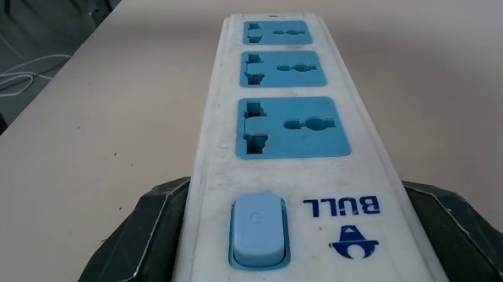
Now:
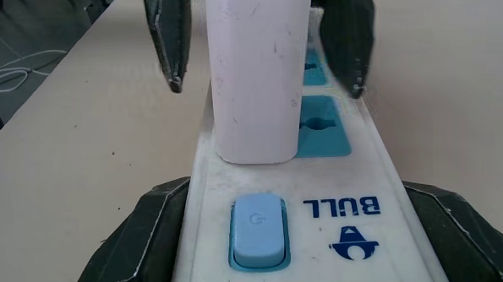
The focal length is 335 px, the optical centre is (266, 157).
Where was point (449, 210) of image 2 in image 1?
on the gripper
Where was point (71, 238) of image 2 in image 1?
[72, 238]
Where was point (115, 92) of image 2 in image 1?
[117, 95]
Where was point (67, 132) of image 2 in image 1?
[69, 133]
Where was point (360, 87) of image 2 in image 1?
moved
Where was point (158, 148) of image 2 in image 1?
[159, 149]
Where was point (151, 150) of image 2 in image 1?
[152, 152]
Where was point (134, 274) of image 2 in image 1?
on the gripper
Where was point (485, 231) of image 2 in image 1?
on the gripper
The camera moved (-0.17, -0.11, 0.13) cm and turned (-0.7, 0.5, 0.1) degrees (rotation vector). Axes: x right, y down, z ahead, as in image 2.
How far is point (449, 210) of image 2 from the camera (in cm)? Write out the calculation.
Same point in image 1: it moves with the camera, so can't triangulate
Depth ~ 7.2 cm
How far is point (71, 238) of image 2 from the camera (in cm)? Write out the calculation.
Same point in image 1: (72, 238)
Lens distortion: small
Without the rotation = (72, 238) rotated by (0.7, -0.5, -0.1) degrees = (69, 234)
Disparity in y = 234 - 238 = -4 px, too small to triangulate
Depth ~ 11.3 cm
